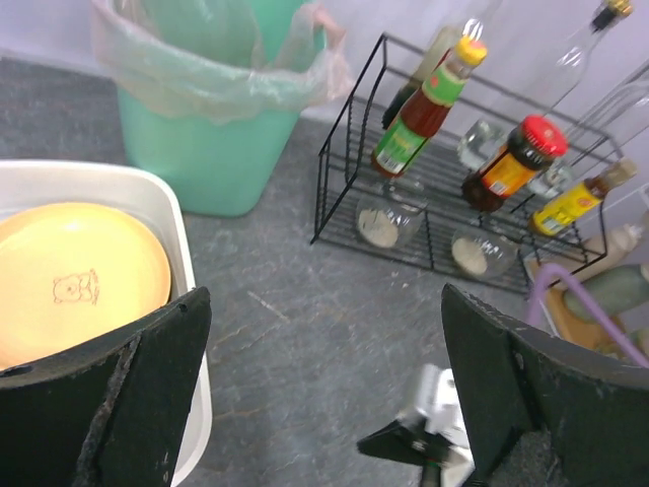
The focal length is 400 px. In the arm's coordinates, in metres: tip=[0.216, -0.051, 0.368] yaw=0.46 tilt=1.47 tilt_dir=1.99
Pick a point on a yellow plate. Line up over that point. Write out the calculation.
Yellow plate: at (84, 269)
Where the gripper would land: (209, 438)
Offset right in the picture ≈ -0.168 m
Offset up in the picture ≈ 0.163 m
Picture right, in the arm's axes = (cos(yaw), sin(yaw)) = (cos(0.46), sin(0.46)) = (0.896, 0.444)
Picture up, in the arm's axes = (-sin(yaw), cos(yaw)) = (-0.444, 0.896)
Move = offset right × picture right + offset up × picture up = -0.168 × (0.896, 0.444) + 0.163 × (-0.444, 0.896) = (-0.223, 0.071) m
New position = tip + move = (0.216, -0.051) + (-0.223, 0.071) = (-0.007, 0.020) m
Distance to move = √((-0.223)² + 0.071²) = 0.234 m
Lined up before the move (within 0.02 m)? 0.234 ≥ 0.02, so no
